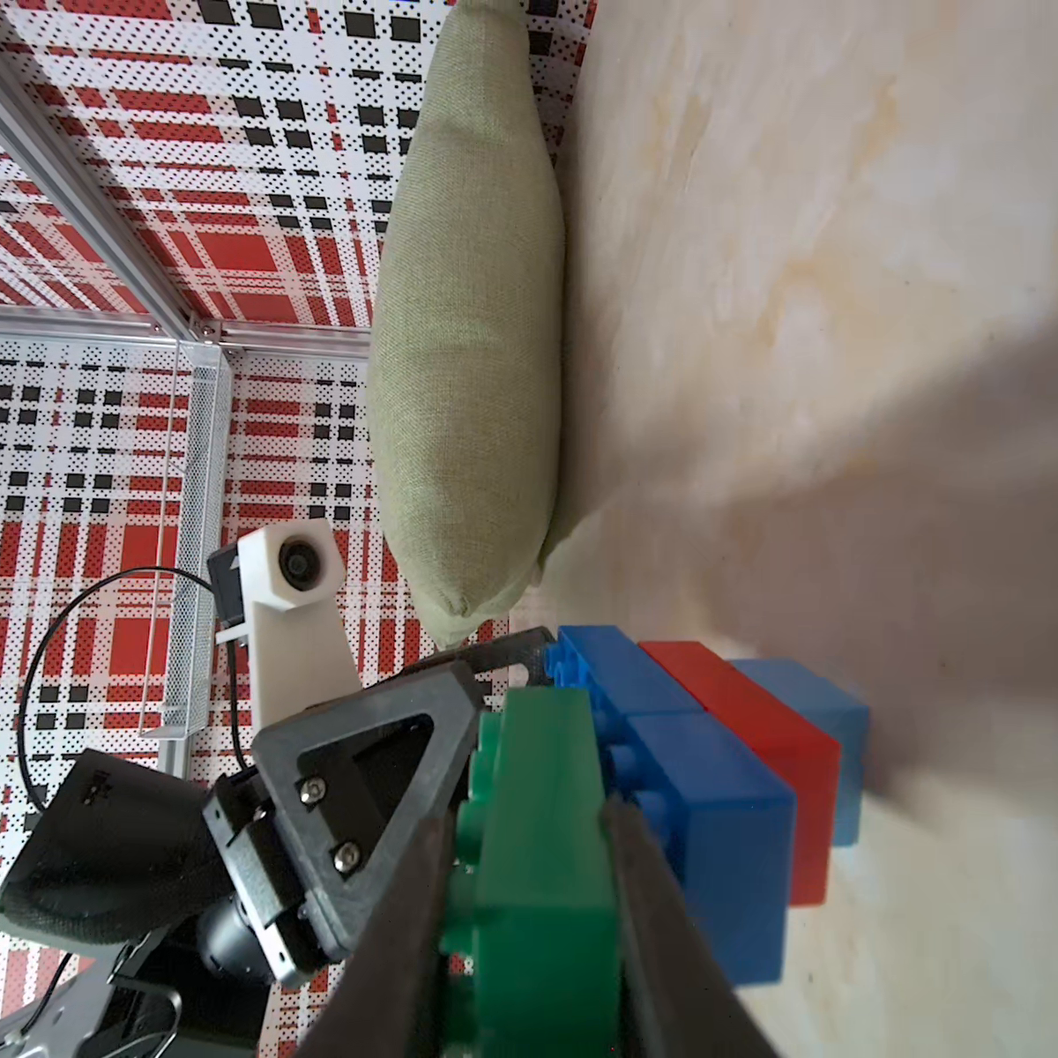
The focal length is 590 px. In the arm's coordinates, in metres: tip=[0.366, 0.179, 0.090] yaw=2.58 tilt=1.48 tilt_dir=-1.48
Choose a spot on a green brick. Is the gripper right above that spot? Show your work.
Green brick: at (540, 897)
Spot straight below the gripper: (988, 859)
Error right in the picture: about 0.028 m, after correcting for the viewing angle (in raw pixels, the point is left of the landing spot)
Error up in the picture: about -0.003 m
Picture right, in the arm's axes = (cos(yaw), sin(yaw)) = (cos(2.58), sin(2.58)) = (-0.846, 0.533)
Picture up, in the arm's axes = (-sin(yaw), cos(yaw)) = (-0.533, -0.846)
Move = error right * picture right + error up * picture up = 0.028 * (-0.846, 0.533) + (-0.003) * (-0.533, -0.846) = (-0.022, 0.017) m
Target = tip + move = (0.366, 0.179) + (-0.022, 0.017) = (0.344, 0.196) m
Length of the move = sqrt((-0.022)^2 + 0.017^2) = 0.028 m
Lined up (within 0.02 m)? 0.028 >= 0.02, so no
